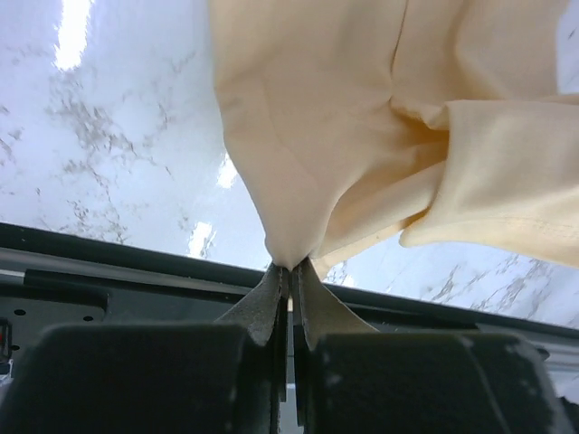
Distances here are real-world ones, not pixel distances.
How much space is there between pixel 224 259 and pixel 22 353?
0.158 meters

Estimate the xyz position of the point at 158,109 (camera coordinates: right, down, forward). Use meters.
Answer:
(-0.070, -0.056, 0.183)

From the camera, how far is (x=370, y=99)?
19.3cm

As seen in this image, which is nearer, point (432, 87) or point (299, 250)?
point (299, 250)

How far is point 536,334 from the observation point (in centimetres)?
49.3

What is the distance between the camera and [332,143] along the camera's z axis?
18.7cm

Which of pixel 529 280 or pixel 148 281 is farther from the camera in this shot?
pixel 529 280

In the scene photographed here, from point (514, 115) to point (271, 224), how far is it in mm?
98

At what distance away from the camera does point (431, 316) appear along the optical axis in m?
0.394

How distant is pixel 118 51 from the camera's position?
0.162 meters

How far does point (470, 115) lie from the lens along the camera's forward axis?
13.1cm

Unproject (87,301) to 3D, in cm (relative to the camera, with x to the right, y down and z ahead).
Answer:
(-14.5, 5.8, 24.5)

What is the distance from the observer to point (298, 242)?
4.84 inches

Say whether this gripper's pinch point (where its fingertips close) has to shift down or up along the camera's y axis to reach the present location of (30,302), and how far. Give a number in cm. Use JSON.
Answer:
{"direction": "down", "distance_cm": 3.6}

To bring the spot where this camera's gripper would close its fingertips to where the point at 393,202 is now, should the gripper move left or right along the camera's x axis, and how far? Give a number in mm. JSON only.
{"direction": "right", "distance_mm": 39}

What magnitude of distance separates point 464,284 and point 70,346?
1.274 feet

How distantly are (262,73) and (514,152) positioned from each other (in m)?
0.121

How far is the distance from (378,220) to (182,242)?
0.152 metres

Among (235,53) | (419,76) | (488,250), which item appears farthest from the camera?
(488,250)

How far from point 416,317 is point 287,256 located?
1.026ft

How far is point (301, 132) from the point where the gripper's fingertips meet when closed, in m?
0.076

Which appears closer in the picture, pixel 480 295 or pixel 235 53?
pixel 235 53

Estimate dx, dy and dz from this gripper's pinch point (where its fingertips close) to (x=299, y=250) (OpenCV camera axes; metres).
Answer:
(0.003, -0.007, -0.025)

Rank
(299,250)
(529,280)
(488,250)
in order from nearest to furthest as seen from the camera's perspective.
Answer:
(299,250), (488,250), (529,280)

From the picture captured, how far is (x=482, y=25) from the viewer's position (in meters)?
0.190

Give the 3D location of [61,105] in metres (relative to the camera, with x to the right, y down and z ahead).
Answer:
(-0.113, -0.055, 0.170)

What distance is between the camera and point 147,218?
0.222 m
